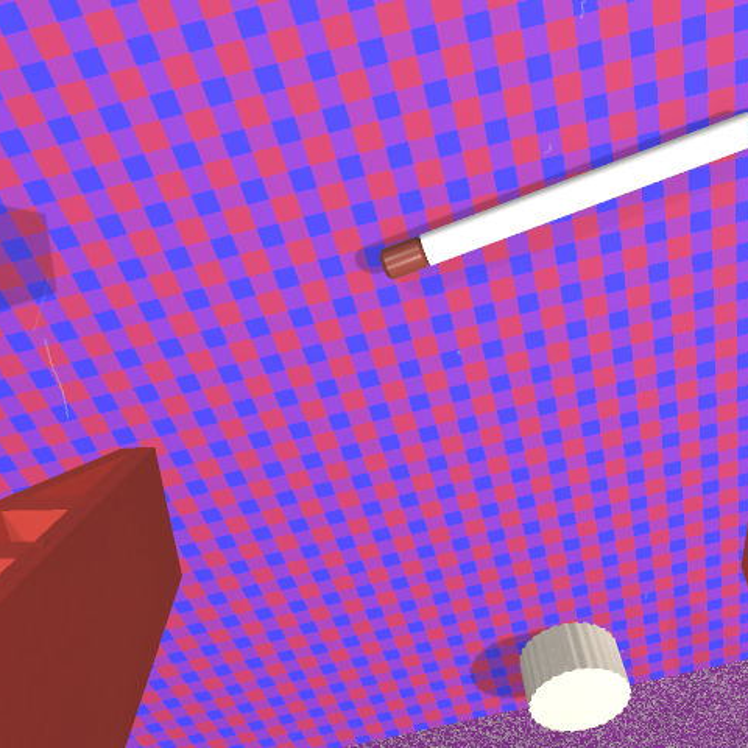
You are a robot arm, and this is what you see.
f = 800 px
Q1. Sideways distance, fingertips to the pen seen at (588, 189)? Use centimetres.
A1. right by 2.8 centimetres

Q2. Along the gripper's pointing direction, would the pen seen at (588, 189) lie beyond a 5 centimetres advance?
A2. yes

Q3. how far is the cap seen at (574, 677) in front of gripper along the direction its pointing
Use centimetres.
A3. ~11.0 centimetres

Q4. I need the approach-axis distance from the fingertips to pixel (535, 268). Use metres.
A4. ~0.108 metres

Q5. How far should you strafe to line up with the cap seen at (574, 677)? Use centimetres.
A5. right by 3.8 centimetres

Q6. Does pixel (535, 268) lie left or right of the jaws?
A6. right

